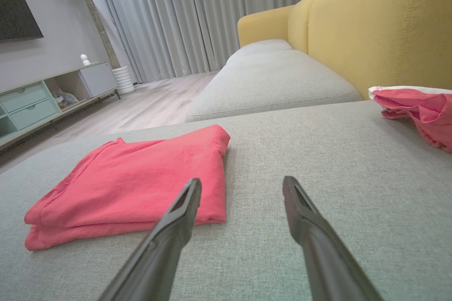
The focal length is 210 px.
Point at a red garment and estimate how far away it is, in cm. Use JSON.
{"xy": [134, 180], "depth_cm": 22.1}
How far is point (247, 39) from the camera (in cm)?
265.6
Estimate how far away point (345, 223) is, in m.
0.176
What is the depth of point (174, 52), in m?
3.436
